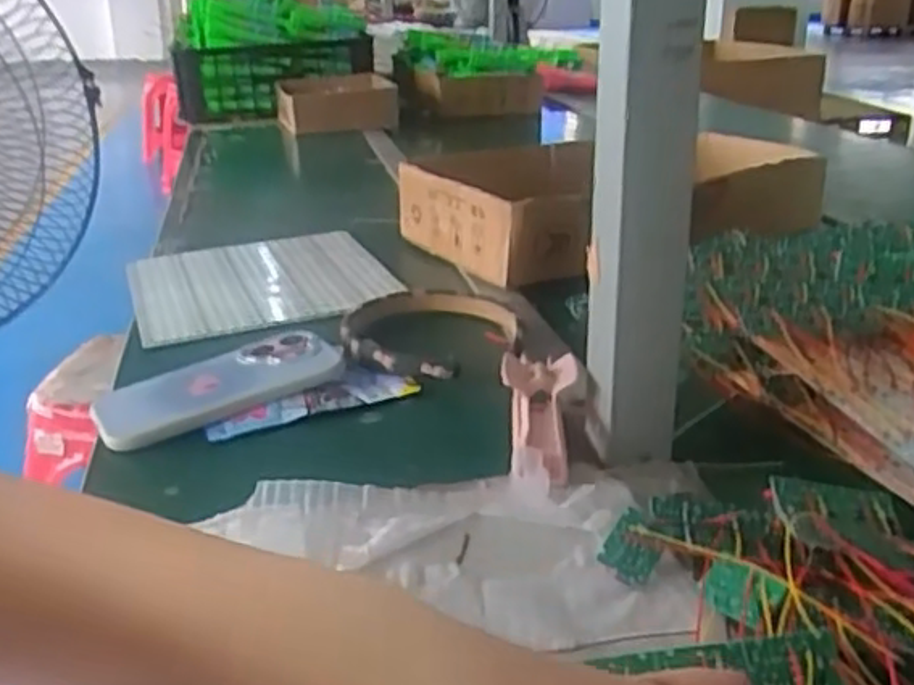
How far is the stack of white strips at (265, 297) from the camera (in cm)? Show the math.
Endpoints: (136, 326), (400, 280)
Actual size ≈ 25.5 cm
Apparent size = sqrt((400 - 136)^2 + (326 - 280)^2) = 268 px
Focal length ≈ 920 px
Distance from the camera = focal length * actual size / apparent size = 920 * 25.5 / 268 = 87.5 cm
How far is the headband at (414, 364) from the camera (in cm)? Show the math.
Endpoints: (338, 330), (516, 338)
Actual size ≈ 13.8 cm
Apparent size = sqrt((516 - 338)^2 + (338 - 330)^2) = 178 px
Distance from the camera = focal length * actual size / apparent size = 920 * 13.8 / 178 = 71.3 cm
